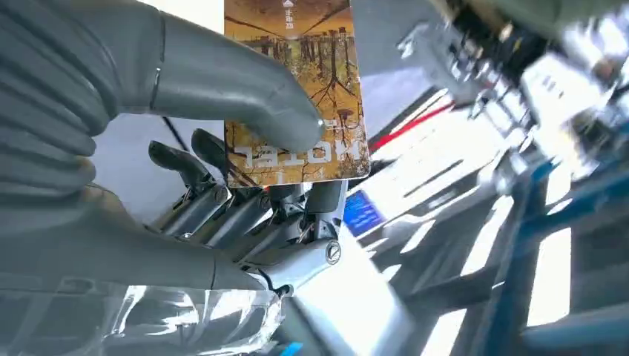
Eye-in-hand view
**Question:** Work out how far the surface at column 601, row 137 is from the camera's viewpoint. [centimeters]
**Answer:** About 188.6 cm.

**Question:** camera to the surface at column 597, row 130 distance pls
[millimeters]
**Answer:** About 1887 mm.

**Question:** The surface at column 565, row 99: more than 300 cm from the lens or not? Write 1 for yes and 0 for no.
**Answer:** 0

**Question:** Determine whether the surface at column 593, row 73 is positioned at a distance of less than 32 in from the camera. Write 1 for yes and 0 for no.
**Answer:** 0

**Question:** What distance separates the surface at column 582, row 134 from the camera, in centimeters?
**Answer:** About 191.7 cm.

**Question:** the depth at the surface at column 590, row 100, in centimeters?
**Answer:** About 180.5 cm.

